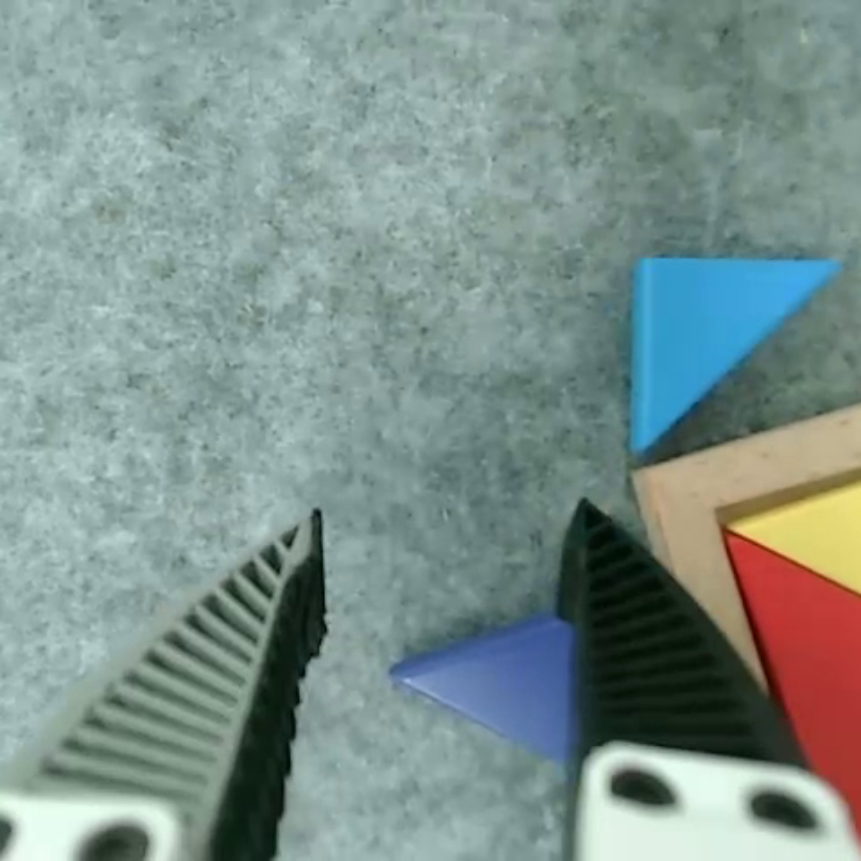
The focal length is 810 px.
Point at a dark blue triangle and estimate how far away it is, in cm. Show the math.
Location: (492, 682)
Endpoints: (476, 719), (524, 621)
Size in the image = √((524 - 476)² + (719 - 621)²) = 109 px
Physical size ≈ 2.0 cm
Depth = focal length × physical size / size in the image = 810 × 2.0 / 109 = 14.9 cm
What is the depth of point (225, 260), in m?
0.163
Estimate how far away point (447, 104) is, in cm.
16.1
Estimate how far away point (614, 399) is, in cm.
15.6
